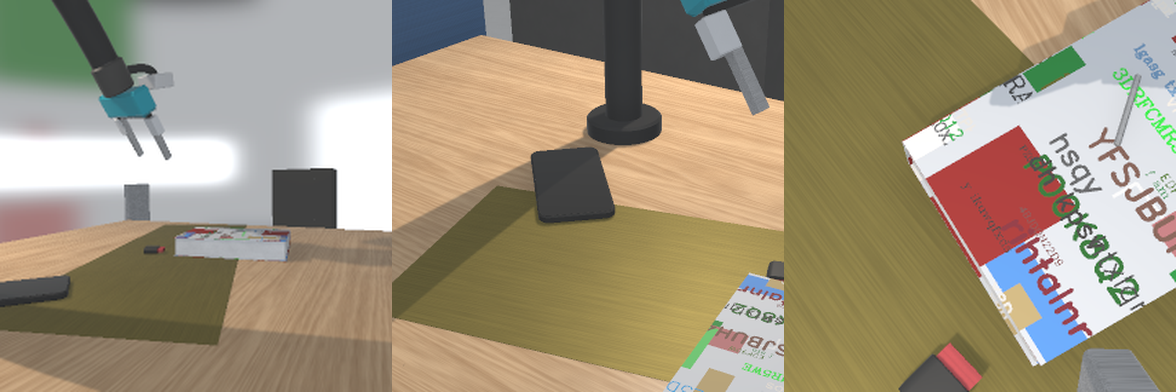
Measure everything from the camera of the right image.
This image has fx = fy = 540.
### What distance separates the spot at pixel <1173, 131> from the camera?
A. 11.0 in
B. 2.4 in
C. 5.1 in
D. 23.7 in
A.

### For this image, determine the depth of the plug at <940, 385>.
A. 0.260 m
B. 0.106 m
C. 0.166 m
A.

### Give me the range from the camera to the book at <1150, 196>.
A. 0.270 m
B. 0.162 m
A.

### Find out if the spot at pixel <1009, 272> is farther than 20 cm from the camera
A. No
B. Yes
B.

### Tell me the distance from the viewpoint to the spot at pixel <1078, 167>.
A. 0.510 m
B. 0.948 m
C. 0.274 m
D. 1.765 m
C.

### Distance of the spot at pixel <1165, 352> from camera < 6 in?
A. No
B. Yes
A.

